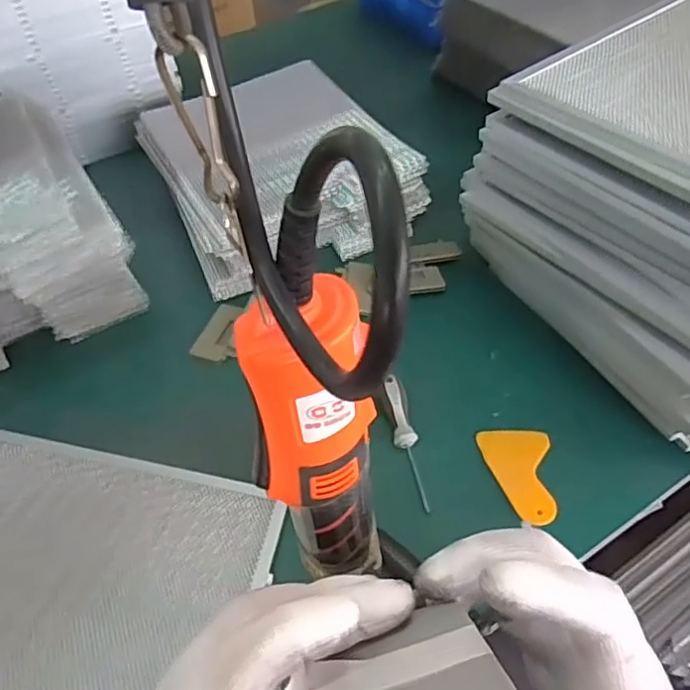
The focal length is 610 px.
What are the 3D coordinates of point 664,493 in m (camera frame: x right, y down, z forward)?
(0.301, 0.140, 0.574)

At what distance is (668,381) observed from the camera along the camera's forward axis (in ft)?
1.747

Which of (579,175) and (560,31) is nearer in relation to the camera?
(579,175)

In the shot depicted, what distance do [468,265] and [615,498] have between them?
1.105 ft

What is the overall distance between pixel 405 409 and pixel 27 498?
1.194 feet

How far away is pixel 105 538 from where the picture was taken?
0.536 m

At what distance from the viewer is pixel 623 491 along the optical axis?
583 mm

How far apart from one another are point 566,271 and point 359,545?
1.299 ft

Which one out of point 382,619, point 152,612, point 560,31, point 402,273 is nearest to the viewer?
point 402,273

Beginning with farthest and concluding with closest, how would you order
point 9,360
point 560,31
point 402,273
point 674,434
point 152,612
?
1. point 560,31
2. point 9,360
3. point 674,434
4. point 152,612
5. point 402,273

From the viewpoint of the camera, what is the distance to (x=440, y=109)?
43.07 inches

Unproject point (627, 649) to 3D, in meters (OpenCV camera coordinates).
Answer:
(0.095, 0.102, 0.204)

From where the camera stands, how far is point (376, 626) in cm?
21.4

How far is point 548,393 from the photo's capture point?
64.5 centimetres

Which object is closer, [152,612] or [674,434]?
[152,612]

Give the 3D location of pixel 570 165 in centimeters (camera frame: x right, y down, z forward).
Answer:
(19.6, -15.6, 52.9)

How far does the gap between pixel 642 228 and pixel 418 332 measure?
0.276 meters

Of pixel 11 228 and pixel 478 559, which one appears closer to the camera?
pixel 478 559

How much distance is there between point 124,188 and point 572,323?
744 mm

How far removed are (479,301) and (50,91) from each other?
677 millimetres

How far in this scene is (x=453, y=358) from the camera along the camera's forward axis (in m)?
0.693

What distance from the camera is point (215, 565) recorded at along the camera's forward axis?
53.2 cm

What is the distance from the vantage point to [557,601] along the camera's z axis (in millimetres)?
199
